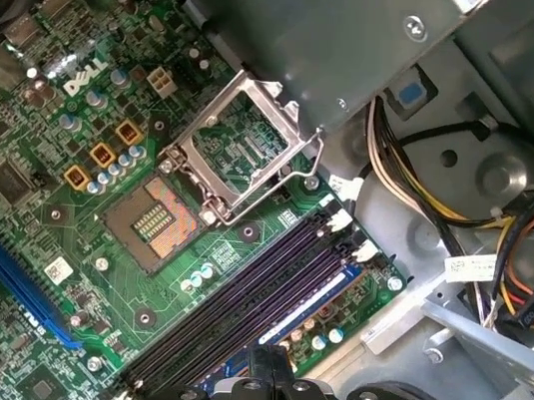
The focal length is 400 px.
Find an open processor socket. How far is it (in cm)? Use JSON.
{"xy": [161, 221], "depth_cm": 21.5}
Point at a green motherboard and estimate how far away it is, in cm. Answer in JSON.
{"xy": [40, 191], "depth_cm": 21.4}
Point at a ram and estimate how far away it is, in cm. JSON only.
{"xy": [320, 301], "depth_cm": 18.4}
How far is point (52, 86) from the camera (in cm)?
21.1
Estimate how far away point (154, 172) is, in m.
0.21
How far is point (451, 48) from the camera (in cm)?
22.0
